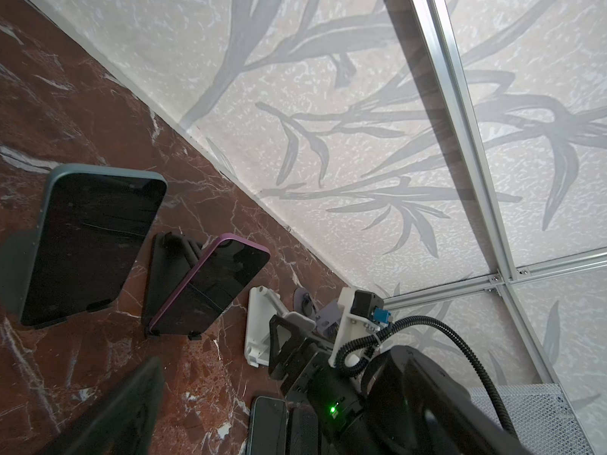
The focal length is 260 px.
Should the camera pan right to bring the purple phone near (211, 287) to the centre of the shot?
no

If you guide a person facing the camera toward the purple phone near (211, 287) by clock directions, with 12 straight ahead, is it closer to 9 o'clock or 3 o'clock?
3 o'clock

